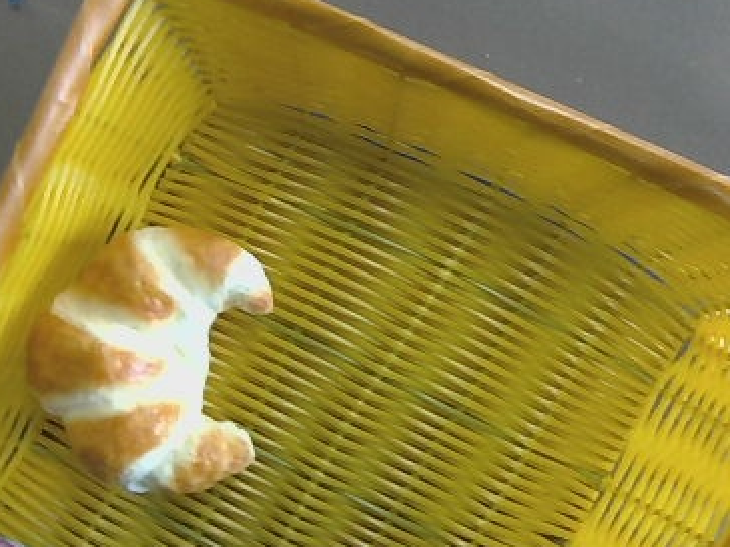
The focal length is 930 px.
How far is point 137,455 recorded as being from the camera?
0.33m

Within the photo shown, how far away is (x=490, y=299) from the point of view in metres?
0.37

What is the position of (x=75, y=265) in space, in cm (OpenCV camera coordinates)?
(-10.9, -0.3, 35.3)

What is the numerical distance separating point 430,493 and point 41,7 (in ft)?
0.82

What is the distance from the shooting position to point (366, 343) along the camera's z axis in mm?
369

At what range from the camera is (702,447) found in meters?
0.34

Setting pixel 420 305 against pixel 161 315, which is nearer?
pixel 161 315

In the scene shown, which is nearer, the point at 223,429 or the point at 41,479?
the point at 223,429

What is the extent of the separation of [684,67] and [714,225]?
0.272ft

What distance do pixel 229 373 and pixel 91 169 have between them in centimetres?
9.6

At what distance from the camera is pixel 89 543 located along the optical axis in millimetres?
377

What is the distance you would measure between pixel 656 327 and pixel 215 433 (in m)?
0.18

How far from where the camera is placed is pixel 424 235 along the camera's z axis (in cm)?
36.6

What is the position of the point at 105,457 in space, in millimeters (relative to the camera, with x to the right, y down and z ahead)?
(-91, 65, 332)

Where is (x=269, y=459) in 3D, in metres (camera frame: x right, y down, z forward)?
(-0.038, 0.074, 0.372)

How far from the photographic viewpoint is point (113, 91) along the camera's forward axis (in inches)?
12.73

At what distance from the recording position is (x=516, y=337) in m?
0.37

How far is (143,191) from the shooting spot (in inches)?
14.32

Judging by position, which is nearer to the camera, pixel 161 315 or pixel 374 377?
pixel 161 315

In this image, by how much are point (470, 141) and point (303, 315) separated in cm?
9.6

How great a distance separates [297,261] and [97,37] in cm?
11.3
